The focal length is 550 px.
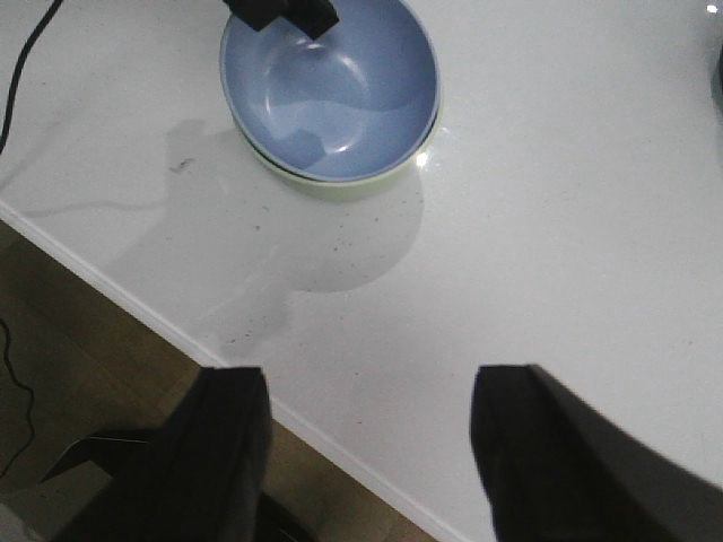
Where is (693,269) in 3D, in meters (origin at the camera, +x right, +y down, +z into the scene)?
(0.224, 0.008, 0.376)

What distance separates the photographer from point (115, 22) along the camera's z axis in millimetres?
449

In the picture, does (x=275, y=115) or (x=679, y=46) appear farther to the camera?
(x=679, y=46)

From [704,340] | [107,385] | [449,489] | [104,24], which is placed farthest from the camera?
[107,385]

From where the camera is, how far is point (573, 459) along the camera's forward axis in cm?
8.5

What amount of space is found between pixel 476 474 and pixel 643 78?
1.068 ft

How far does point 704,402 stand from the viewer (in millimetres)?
342

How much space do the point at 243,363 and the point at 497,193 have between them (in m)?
0.209

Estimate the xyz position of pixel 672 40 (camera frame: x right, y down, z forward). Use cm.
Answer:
(25.3, -17.5, 45.1)

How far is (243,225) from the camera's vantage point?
0.383m

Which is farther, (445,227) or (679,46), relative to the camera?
(679,46)

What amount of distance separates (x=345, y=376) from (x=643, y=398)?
18.3 centimetres

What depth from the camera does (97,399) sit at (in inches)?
41.20

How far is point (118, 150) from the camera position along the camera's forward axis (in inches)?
15.88

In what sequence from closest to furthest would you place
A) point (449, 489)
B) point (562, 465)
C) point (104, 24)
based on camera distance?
point (562, 465)
point (449, 489)
point (104, 24)

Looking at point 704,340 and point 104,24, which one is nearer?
point 704,340

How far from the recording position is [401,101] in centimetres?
38.5

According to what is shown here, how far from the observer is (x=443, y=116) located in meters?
0.420

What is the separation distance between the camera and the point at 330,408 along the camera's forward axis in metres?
0.338

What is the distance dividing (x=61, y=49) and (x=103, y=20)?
40 mm

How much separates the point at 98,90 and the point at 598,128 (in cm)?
37.5

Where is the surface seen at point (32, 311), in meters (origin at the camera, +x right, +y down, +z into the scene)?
(-0.644, 0.105, 1.110)

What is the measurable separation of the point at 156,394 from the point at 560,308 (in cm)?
88.4
